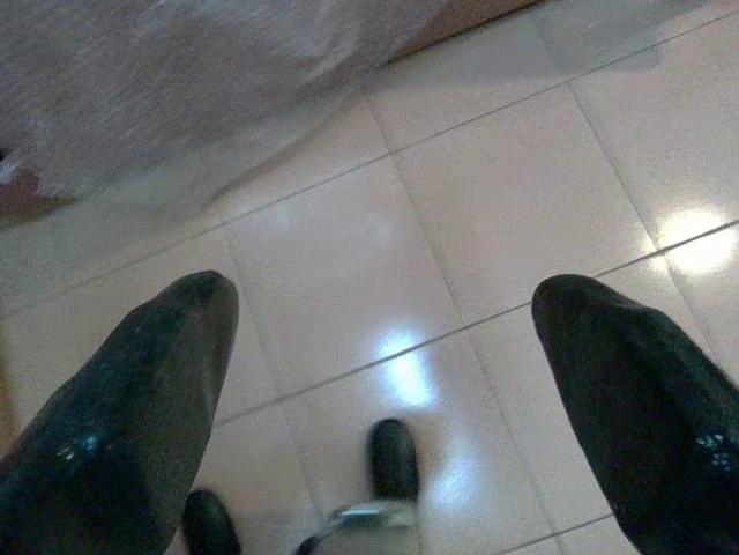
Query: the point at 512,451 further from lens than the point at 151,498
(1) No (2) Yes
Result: 2
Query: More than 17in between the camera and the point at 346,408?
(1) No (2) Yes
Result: 2
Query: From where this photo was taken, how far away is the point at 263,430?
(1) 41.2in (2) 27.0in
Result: 2
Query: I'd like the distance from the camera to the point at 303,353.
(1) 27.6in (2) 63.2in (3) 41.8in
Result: 1
